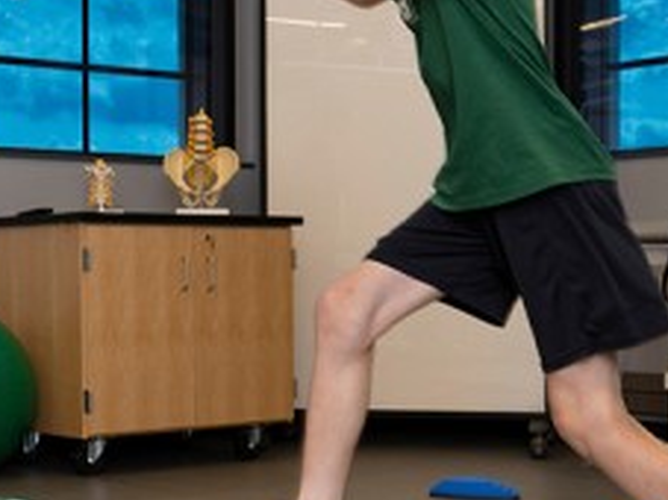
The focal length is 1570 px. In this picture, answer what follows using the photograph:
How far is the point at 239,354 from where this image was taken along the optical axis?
209 inches

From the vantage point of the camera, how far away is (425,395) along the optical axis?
5760 millimetres

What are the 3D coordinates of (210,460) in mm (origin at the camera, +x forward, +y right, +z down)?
(5297, -419, 705)

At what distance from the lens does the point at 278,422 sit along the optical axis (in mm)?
5454

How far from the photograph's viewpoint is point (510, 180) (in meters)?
2.10

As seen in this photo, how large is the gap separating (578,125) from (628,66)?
390 centimetres

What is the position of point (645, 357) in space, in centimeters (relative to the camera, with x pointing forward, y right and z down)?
(577, 111, 38)

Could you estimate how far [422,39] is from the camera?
2196mm

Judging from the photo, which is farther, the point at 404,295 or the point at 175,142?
the point at 175,142

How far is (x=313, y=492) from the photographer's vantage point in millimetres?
2321

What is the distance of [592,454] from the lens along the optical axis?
2.11 metres

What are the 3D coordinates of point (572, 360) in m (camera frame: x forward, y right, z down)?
(2.09, 0.31, 0.14)

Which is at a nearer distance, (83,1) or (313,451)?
(313,451)

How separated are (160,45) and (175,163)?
2.11 ft

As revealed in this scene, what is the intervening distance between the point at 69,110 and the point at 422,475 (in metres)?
1.87

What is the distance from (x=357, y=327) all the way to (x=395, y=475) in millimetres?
2659

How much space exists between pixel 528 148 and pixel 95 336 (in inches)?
116

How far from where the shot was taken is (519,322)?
5667 millimetres

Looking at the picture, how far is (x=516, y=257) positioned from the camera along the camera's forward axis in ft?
6.99

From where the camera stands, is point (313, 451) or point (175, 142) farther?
point (175, 142)

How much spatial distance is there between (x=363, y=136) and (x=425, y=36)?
3.62 metres
